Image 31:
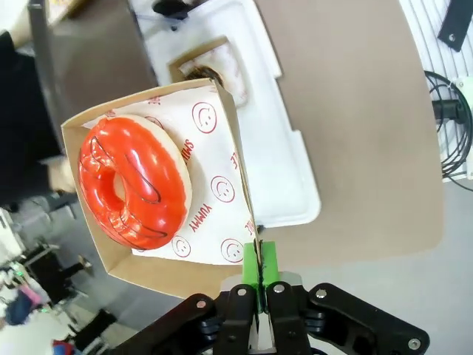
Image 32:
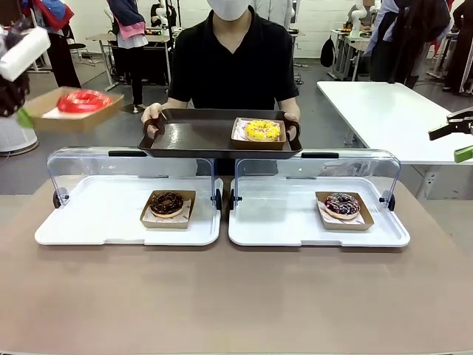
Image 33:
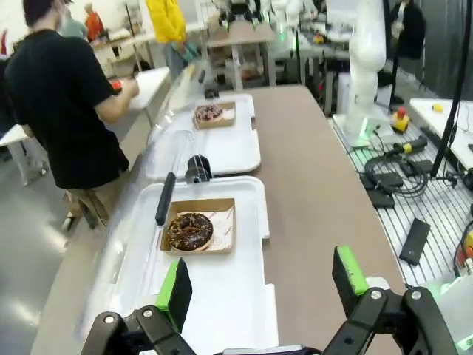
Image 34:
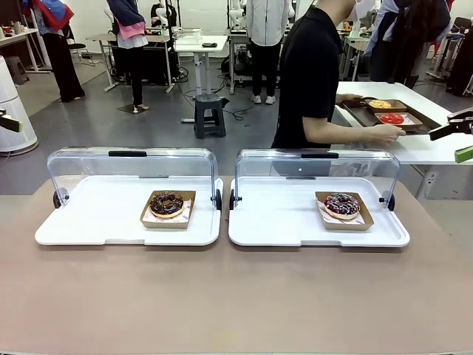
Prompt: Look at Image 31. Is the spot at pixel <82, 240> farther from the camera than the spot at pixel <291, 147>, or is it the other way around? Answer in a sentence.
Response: Between the spot at pixel <82, 240> and the spot at pixel <291, 147>, the greater distance from the camera belongs to the spot at pixel <82, 240>.

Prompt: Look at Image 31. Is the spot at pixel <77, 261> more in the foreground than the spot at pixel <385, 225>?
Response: No

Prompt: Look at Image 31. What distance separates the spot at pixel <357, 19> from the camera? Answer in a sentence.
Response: The scene depth at the spot at pixel <357, 19> is 358 mm.

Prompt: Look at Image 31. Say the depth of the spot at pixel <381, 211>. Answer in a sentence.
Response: The spot at pixel <381, 211> appears at a camera distance of 463 mm.

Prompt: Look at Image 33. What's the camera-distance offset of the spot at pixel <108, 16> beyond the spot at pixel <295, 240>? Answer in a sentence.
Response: From the camera, the spot at pixel <108, 16> is more distant than the spot at pixel <295, 240> by 2454 mm.

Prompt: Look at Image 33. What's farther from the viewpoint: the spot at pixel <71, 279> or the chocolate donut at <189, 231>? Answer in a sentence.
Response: In terms of distance to the camera, between the spot at pixel <71, 279> and the chocolate donut at <189, 231> the larger belongs to the spot at pixel <71, 279>.

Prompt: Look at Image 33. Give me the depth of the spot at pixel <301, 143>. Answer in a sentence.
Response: The distance between the lens and the spot at pixel <301, 143> is 807 mm.

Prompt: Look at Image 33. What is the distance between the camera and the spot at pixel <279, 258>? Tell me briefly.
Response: The depth of the spot at pixel <279, 258> is 499 mm.

